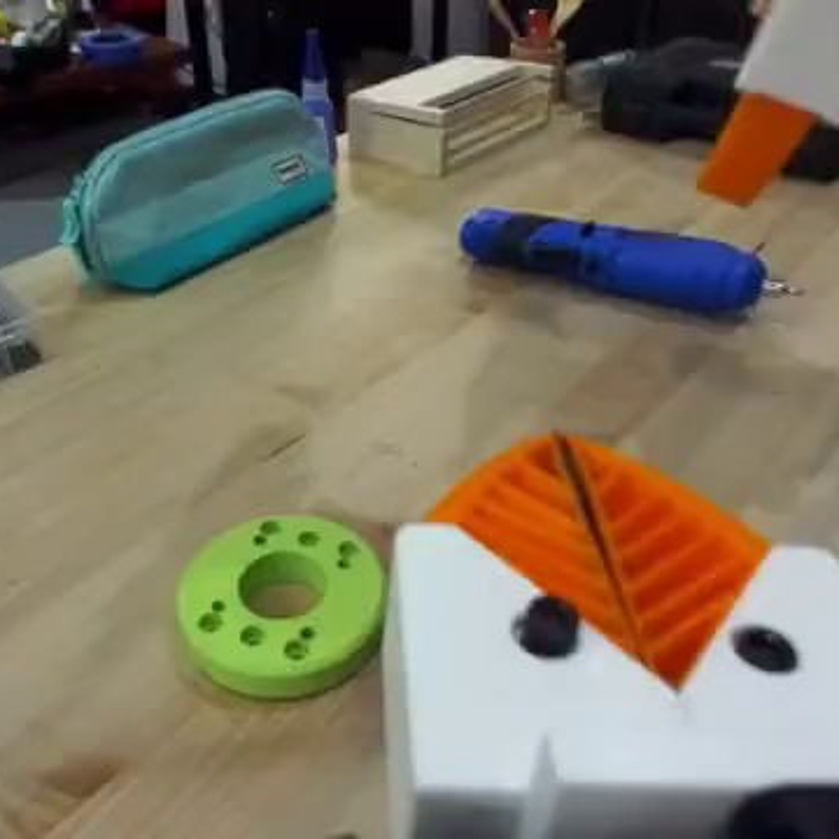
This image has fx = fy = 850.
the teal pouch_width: 104 millimeters
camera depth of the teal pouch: 635 millimeters
